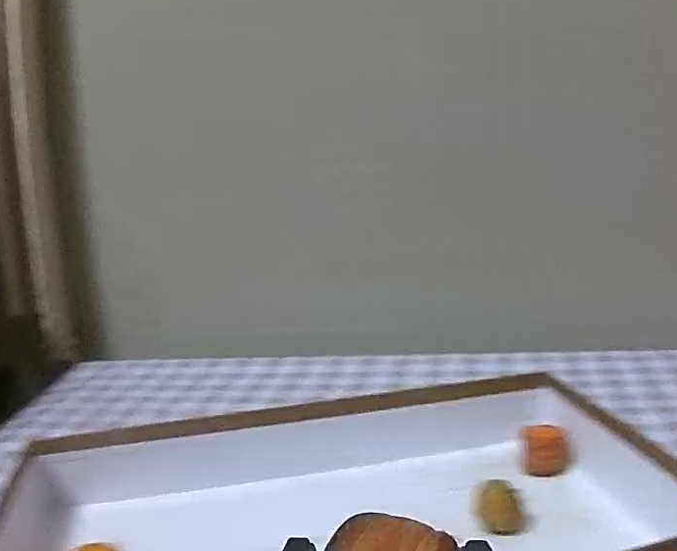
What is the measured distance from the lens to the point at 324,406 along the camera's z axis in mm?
433

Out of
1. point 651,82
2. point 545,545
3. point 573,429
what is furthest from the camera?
point 651,82

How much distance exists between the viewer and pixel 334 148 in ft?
2.257

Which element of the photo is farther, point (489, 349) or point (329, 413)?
point (489, 349)

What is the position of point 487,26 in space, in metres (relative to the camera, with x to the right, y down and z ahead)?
(0.132, -0.230, 0.638)

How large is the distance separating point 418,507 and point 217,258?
1.350 ft

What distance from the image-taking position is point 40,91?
2.332 ft

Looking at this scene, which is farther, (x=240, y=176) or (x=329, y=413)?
(x=240, y=176)

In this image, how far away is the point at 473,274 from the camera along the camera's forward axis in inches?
26.78

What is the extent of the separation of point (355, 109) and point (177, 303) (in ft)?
0.877

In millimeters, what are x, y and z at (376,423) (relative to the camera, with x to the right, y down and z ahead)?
(23, 88, 435)

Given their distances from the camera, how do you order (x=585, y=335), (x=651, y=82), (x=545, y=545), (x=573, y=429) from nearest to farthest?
(x=545, y=545) < (x=573, y=429) < (x=651, y=82) < (x=585, y=335)

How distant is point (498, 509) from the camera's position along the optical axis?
34.2 cm

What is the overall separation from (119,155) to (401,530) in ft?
2.191

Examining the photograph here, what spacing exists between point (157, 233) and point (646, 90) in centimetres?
49.6

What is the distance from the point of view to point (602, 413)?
386mm

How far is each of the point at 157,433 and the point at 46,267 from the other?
378 mm

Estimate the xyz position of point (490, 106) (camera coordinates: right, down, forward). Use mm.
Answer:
(136, -157, 650)

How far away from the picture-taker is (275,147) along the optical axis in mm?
700

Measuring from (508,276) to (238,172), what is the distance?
10.95 inches

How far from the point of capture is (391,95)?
66.8cm

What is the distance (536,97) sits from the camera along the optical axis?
2.099ft

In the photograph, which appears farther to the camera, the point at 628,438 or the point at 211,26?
the point at 211,26
